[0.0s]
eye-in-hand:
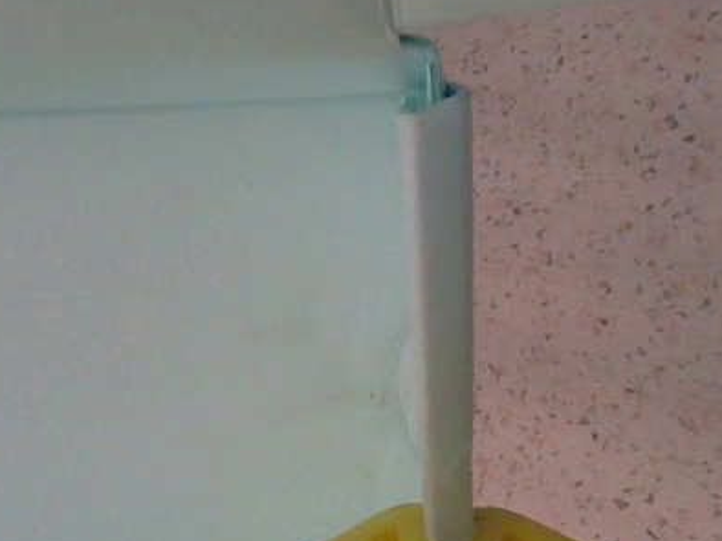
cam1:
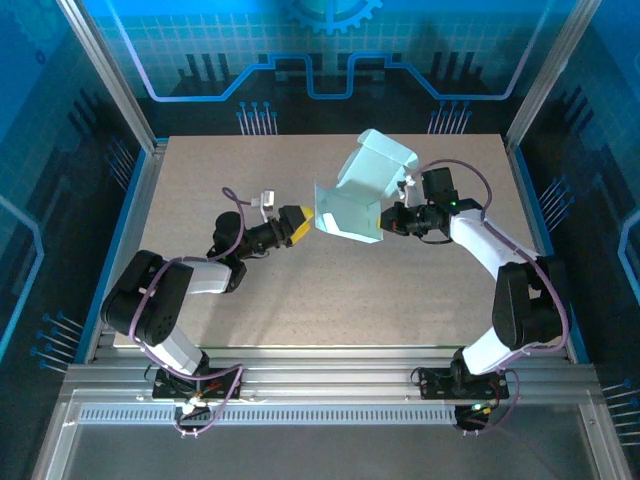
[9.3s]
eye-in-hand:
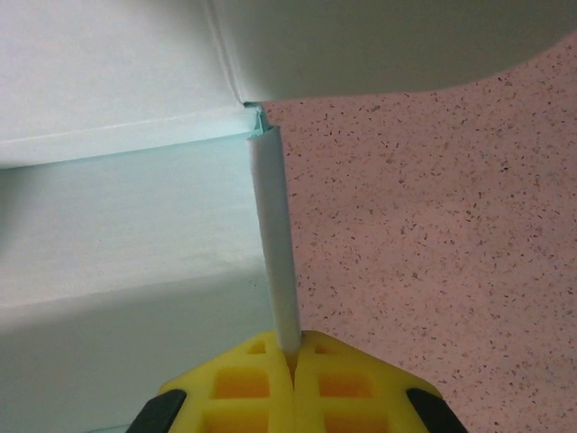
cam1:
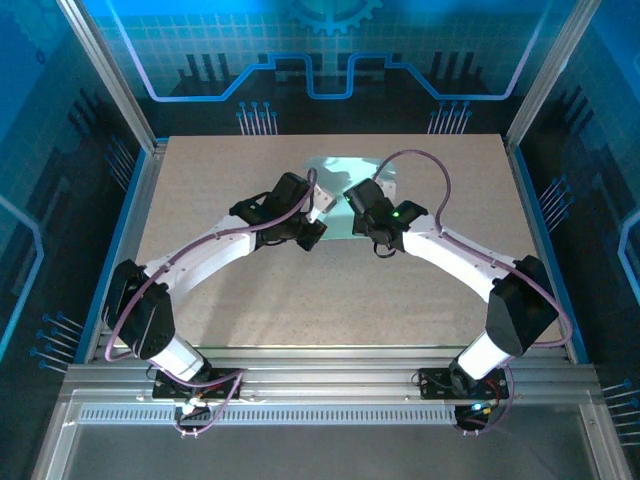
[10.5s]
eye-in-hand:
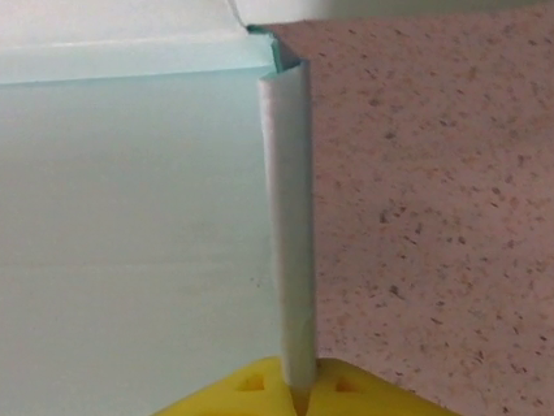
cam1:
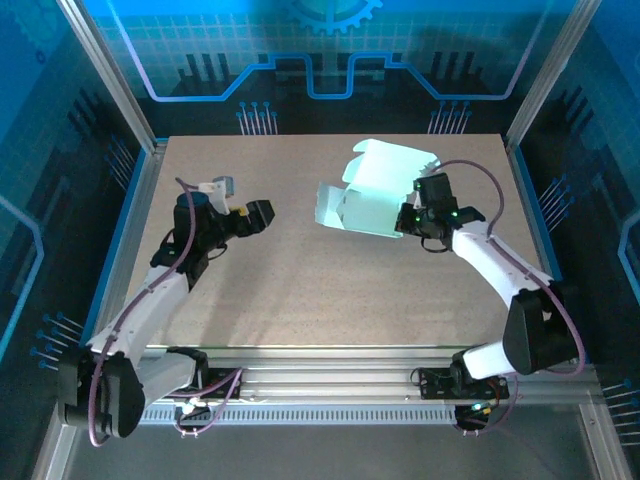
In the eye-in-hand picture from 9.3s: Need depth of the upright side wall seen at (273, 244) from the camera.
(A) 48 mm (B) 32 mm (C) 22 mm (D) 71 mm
D
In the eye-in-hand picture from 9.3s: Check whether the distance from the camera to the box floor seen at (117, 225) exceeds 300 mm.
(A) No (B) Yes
A
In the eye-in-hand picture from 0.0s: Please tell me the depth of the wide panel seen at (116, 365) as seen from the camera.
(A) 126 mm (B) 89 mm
A
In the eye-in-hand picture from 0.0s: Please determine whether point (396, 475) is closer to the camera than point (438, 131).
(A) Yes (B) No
B
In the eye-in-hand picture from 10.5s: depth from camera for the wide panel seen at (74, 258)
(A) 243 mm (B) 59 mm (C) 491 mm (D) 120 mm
D
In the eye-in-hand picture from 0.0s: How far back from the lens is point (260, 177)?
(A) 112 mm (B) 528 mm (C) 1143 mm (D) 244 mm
A
